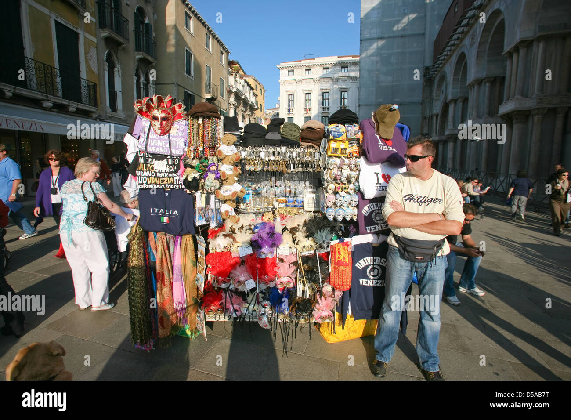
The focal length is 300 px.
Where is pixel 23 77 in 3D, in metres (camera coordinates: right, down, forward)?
(-9.09, -4.59, 10.27)

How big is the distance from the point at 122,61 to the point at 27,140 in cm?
681

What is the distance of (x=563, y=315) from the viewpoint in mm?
3688

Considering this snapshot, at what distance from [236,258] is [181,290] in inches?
26.0

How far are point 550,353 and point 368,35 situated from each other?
32.0 meters

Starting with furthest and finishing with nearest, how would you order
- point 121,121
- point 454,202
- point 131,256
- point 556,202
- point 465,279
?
point 121,121, point 556,202, point 465,279, point 131,256, point 454,202

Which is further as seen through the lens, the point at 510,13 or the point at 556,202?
the point at 510,13

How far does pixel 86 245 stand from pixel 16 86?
1037 cm

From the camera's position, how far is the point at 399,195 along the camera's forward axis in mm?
2475

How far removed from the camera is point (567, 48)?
10500mm

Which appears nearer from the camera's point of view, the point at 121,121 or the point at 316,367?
the point at 316,367

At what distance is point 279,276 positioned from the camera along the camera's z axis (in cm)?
304

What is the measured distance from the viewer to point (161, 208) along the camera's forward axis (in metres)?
3.00

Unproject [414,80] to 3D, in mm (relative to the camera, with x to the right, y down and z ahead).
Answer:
(12129, -12170, 27812)

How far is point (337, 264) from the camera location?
286cm

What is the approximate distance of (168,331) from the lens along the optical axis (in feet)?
9.78

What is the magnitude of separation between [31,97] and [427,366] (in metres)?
14.0

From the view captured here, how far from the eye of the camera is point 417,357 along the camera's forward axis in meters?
2.86

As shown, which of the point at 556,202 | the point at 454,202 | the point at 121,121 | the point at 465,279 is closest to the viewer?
the point at 454,202

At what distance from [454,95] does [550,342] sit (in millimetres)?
21290

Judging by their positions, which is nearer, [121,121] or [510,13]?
[510,13]

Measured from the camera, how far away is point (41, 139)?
12086 millimetres

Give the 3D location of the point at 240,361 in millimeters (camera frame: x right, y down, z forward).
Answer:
(-414, 1409, 2744)
